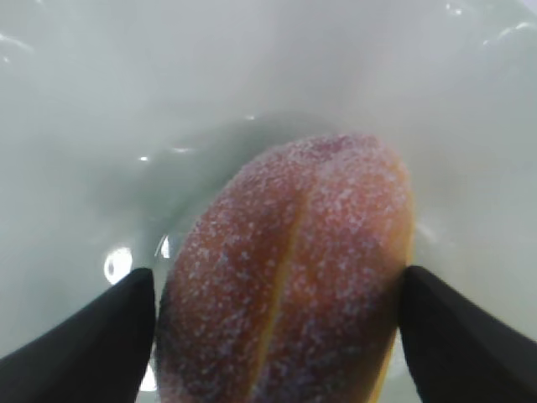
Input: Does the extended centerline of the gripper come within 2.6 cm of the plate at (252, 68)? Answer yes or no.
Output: No
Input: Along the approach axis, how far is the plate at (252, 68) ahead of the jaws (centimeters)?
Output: ~4 cm
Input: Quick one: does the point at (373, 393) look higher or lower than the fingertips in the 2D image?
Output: Lower
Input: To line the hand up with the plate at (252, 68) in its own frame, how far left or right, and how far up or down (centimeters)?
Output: Left: 1 cm / up: 6 cm
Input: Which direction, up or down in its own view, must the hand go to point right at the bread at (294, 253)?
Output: Up
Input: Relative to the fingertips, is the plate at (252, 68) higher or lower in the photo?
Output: Higher
